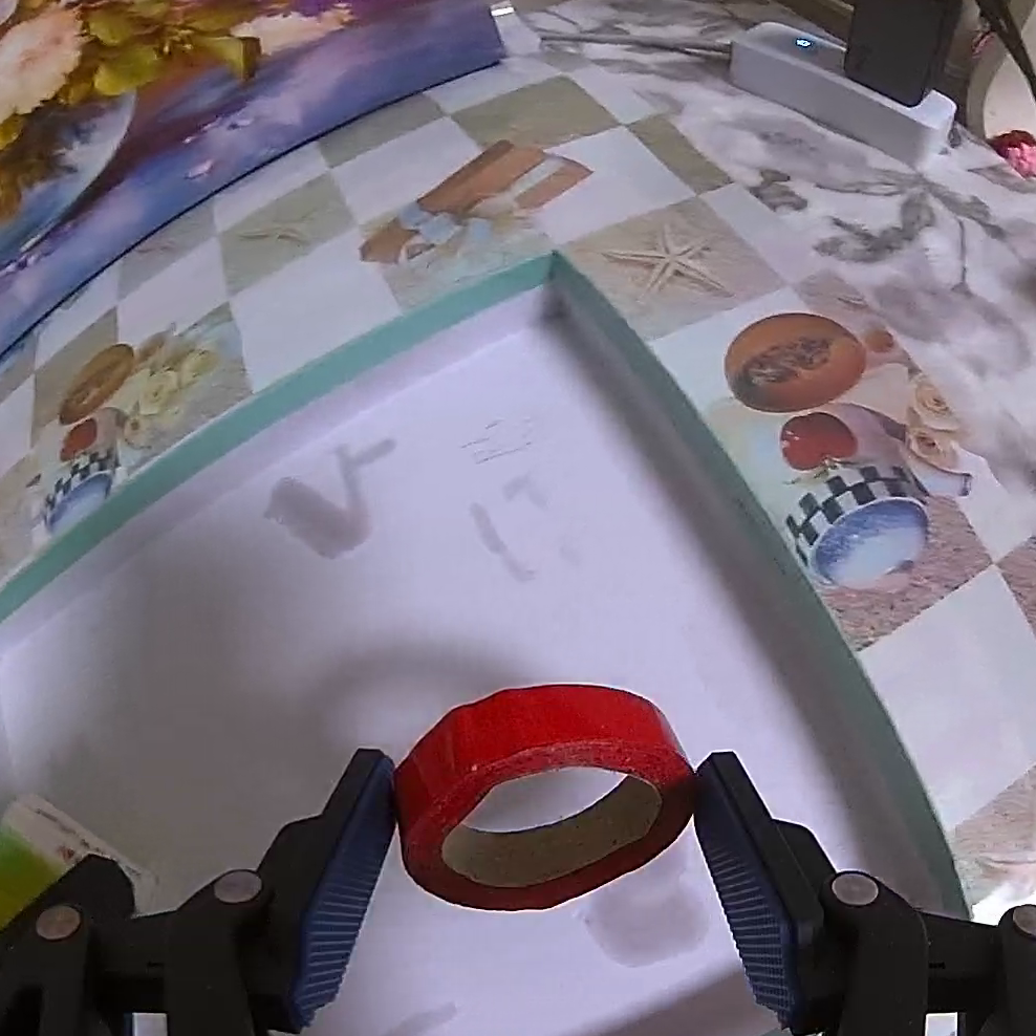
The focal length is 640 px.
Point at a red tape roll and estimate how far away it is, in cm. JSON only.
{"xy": [529, 731], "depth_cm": 10.4}
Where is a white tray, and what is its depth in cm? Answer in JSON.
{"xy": [488, 499], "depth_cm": 19.7}
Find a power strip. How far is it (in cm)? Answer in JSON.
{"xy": [785, 63], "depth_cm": 22.2}
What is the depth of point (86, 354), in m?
0.260
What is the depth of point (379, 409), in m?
0.213
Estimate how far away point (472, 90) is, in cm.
27.0
